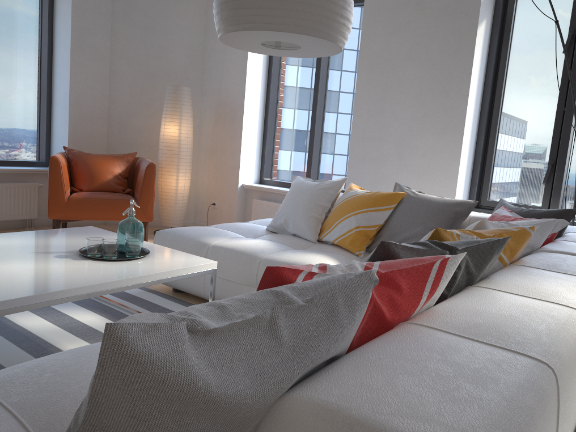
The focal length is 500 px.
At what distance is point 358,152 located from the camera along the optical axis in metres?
4.46

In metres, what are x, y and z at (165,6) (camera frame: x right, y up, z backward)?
(-1.31, 2.25, -5.41)

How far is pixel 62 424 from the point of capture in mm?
1060

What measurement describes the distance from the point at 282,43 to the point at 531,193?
264cm

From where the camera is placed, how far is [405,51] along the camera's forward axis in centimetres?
414

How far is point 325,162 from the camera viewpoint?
5.22m

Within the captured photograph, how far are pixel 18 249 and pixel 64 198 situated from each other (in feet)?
6.57

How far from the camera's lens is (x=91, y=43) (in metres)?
5.21

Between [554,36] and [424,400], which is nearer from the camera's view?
[424,400]

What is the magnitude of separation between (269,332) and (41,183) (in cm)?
509

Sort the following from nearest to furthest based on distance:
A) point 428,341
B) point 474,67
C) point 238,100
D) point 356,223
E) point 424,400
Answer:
point 424,400
point 428,341
point 356,223
point 474,67
point 238,100

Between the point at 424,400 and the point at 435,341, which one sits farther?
the point at 435,341

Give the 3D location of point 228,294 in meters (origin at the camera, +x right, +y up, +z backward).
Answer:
(-0.35, -0.46, -2.96)

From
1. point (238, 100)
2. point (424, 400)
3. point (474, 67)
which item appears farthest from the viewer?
point (238, 100)

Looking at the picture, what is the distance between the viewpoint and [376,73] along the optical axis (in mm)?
4311

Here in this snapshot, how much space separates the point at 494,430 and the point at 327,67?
4.88 metres

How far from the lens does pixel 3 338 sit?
2.40 metres

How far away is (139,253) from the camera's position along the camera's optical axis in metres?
2.41

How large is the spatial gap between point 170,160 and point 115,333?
190 inches

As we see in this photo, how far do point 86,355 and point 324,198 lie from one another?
2.23 metres

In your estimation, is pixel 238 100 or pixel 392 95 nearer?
pixel 392 95

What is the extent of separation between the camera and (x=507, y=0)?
4.07 m

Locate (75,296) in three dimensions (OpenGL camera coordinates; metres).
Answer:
(-0.80, -0.30, -1.88)
